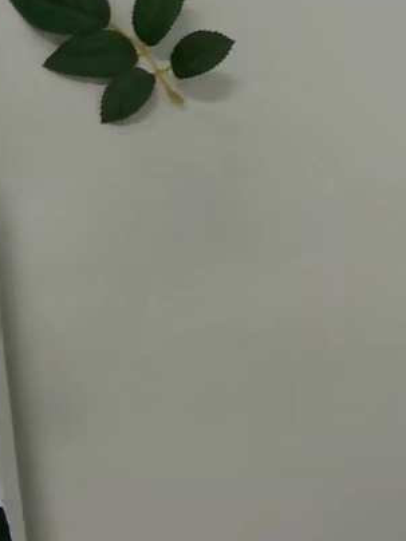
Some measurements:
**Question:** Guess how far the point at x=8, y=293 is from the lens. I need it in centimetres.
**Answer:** 30.9 cm

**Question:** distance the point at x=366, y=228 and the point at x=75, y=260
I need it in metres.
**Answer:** 0.192 m

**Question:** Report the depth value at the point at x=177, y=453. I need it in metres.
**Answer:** 0.302 m

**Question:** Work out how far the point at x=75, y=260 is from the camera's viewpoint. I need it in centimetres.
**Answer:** 31.9 cm

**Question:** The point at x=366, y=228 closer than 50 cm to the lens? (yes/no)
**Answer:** yes

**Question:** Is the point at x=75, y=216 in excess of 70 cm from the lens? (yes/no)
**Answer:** no

